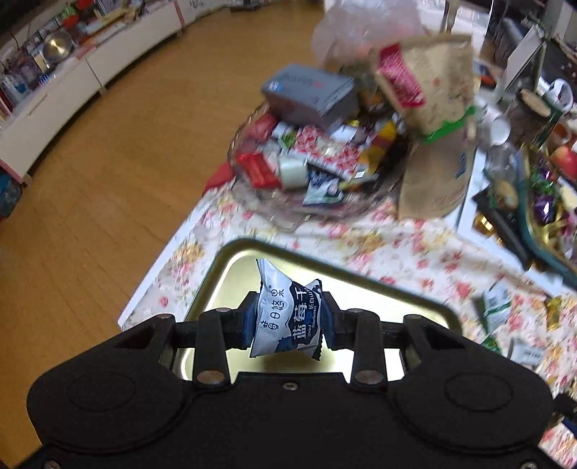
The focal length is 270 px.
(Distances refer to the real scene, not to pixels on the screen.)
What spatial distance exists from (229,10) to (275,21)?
2.045 ft

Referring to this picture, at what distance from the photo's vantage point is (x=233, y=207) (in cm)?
34.5

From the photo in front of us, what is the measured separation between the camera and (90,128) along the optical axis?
1.01 metres

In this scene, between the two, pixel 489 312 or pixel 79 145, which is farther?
pixel 79 145

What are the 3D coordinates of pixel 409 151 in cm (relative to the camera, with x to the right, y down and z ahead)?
(13.2, -9.3, 27.0)

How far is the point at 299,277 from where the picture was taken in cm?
31.0

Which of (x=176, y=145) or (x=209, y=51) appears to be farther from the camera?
(x=209, y=51)

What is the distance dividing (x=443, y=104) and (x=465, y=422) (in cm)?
29.3

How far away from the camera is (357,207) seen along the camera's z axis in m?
0.33

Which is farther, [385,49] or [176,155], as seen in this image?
[176,155]

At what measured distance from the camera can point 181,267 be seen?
31.9 centimetres

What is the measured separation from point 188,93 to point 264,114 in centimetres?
82.9

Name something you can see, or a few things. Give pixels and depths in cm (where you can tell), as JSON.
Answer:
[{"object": "glass bowl", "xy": [252, 201]}, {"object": "small blueberry packet", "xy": [288, 318], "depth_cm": 13.1}, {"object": "floral tablecloth", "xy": [396, 248], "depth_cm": 31.3}, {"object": "gold metal tray", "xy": [230, 267], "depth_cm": 32.3}]

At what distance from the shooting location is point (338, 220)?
1.055 ft

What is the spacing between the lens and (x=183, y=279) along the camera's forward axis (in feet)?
1.03

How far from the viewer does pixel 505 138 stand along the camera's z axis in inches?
12.26

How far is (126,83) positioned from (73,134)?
0.42 m

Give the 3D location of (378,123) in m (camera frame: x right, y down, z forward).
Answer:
(0.139, -0.179, 0.390)
